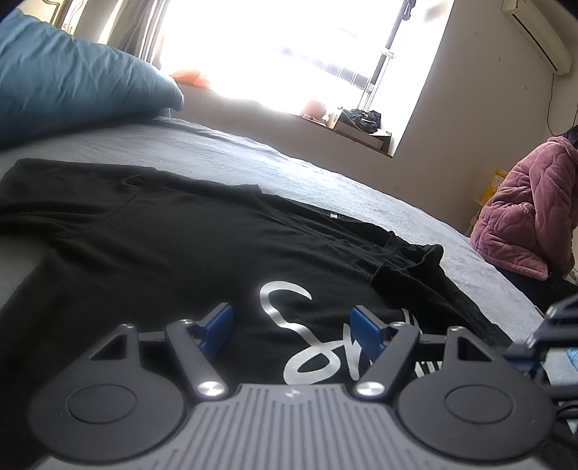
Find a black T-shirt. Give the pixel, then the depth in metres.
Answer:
(188, 253), 0.187 metres

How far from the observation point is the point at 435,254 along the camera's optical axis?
26.2cm

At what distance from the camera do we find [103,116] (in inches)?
15.08

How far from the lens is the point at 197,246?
19.9 centimetres

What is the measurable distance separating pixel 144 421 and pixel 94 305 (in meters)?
0.10

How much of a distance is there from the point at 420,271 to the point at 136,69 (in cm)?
66.1

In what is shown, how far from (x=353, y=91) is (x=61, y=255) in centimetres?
220.8

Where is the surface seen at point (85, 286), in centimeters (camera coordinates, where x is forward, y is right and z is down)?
(12.3, -12.1, 2.2)

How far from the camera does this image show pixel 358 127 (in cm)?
153.3

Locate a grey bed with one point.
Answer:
(325, 181)

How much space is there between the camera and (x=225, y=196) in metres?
0.29

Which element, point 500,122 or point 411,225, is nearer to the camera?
point 411,225

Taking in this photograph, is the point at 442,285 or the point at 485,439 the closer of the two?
the point at 485,439

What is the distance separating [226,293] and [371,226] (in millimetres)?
251

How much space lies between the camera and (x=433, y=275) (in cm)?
26.1

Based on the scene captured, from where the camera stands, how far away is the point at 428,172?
56.76 inches

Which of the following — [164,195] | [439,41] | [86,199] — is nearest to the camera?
[86,199]

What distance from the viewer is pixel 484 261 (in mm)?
597

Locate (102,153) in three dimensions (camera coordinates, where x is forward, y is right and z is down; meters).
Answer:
(0.285, -0.257, -0.127)
